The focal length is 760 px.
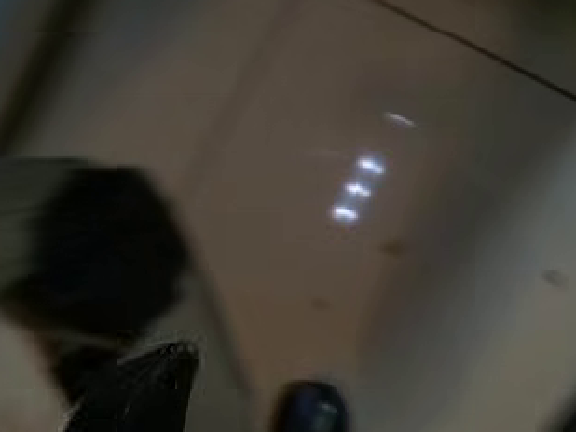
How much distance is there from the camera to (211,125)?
0.791 meters

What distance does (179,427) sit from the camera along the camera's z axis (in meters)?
0.112

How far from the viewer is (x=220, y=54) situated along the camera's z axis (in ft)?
2.644

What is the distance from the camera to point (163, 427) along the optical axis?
0.334 ft

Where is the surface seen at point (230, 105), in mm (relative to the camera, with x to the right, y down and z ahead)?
(-58, -113, 786)

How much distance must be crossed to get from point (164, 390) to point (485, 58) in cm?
58.4

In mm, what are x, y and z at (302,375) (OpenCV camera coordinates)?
(14, 140, 663)

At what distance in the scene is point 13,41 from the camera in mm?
866

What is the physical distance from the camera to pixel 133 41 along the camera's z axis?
0.863m

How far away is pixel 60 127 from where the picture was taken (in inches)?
34.86

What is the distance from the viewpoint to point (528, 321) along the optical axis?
0.572 meters

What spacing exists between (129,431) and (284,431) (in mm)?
563

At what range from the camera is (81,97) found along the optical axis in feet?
2.894

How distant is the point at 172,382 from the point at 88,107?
0.807m

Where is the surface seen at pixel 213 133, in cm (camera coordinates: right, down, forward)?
(-7.5, -8.4, 78.8)
